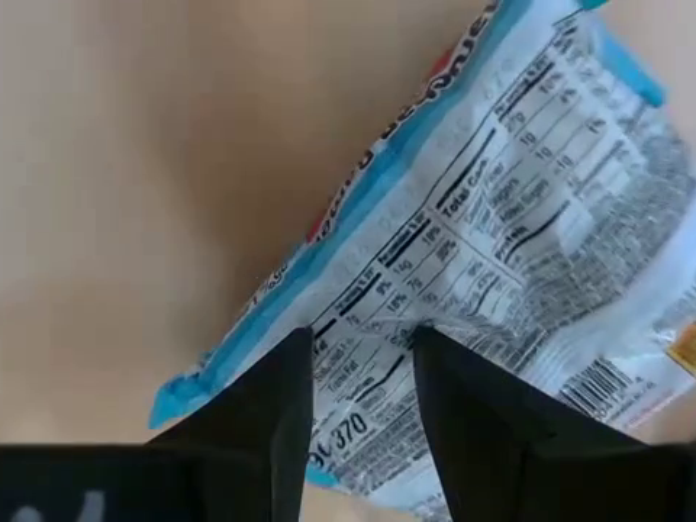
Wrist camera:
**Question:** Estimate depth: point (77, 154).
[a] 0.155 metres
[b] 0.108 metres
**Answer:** b

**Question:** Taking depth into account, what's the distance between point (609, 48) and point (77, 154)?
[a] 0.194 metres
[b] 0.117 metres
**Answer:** b

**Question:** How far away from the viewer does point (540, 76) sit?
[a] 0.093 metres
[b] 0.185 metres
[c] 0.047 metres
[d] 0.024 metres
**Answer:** a

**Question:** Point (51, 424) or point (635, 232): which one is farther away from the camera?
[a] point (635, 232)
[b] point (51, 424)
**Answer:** b

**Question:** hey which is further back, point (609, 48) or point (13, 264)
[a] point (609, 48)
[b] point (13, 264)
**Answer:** b

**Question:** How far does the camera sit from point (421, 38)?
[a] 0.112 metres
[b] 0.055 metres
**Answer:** a

